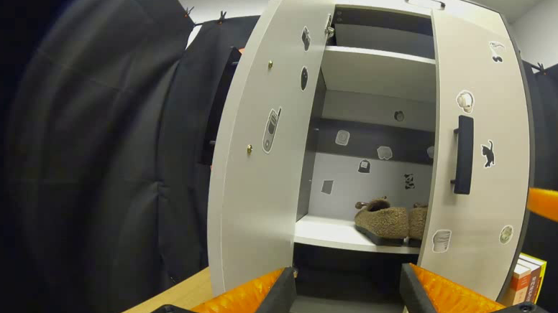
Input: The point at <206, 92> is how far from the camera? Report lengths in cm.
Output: 123.1 centimeters.
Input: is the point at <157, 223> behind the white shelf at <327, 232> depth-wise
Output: yes
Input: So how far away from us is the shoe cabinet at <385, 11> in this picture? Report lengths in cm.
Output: That's 50.5 centimeters.
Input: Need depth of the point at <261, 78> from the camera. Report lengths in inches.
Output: Looks like 9.8 inches.
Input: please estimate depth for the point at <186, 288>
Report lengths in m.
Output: About 0.783 meters from the camera.
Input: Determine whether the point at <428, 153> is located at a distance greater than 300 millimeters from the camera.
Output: yes
